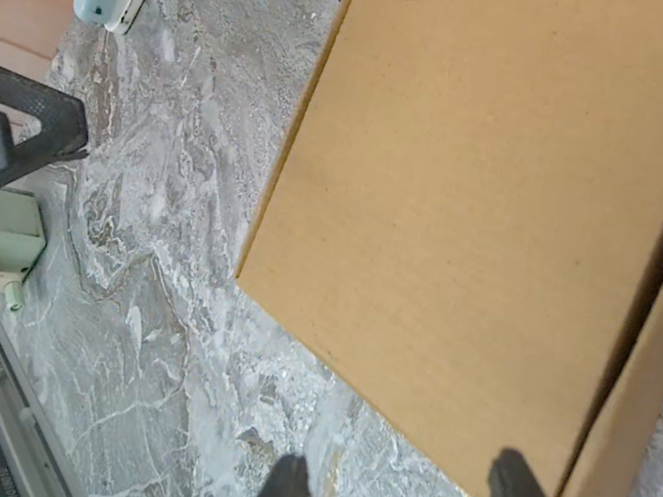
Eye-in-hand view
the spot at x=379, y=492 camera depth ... 25.8 centimetres
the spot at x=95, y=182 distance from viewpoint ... 47.3 centimetres
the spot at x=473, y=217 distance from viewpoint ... 17.8 centimetres
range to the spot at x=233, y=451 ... 32.1 centimetres
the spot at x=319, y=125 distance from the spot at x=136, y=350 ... 22.4 centimetres
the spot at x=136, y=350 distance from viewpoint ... 39.7 centimetres
